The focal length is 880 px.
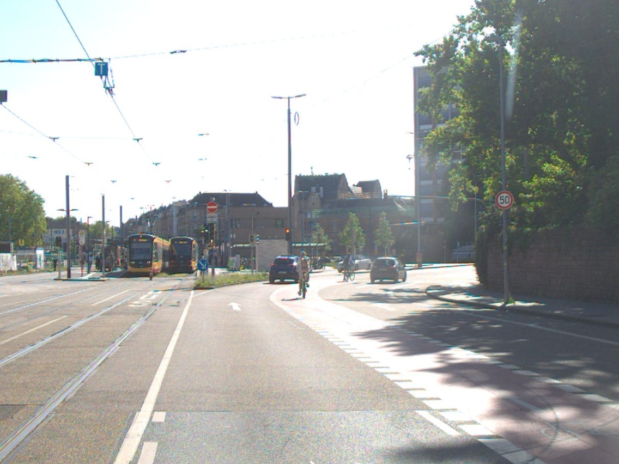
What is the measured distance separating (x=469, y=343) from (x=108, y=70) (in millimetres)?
10258

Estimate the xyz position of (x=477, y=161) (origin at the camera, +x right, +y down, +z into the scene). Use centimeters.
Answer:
(997, -397, 5284)

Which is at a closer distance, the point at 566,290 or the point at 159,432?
the point at 159,432

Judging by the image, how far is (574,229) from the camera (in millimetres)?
30102

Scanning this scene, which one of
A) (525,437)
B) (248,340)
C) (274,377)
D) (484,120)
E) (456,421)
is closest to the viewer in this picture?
(525,437)

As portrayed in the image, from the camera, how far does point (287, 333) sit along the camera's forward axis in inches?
730

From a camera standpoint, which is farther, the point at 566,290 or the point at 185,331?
the point at 566,290

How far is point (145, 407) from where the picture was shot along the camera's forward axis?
920 cm

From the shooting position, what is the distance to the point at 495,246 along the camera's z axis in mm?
38995

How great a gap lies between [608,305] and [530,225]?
1377 cm

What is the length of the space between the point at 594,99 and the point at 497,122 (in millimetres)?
3695

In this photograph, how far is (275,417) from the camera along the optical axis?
8.65 m

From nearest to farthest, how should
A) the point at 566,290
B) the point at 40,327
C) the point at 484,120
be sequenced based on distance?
1. the point at 40,327
2. the point at 566,290
3. the point at 484,120

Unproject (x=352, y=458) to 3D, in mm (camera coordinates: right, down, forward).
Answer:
(335, 1682, 6813)

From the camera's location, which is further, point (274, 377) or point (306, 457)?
point (274, 377)

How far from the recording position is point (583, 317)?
2270cm

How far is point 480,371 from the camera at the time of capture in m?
12.2

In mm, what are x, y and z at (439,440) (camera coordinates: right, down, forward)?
(1110, 1704, 7530)

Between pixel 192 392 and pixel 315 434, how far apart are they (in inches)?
111

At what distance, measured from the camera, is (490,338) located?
17.5 m

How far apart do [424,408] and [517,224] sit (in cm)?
3112

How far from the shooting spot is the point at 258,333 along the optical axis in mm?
18480

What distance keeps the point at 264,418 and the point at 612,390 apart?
4460mm
